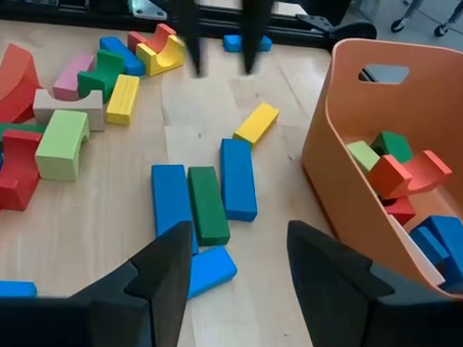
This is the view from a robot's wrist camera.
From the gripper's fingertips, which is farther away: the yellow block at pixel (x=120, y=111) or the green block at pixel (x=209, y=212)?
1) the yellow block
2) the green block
1

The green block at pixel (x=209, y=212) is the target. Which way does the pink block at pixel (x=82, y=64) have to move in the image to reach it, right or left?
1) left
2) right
2

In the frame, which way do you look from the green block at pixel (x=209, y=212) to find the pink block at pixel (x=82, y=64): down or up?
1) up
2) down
1

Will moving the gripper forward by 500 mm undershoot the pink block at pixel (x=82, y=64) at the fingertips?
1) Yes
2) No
2

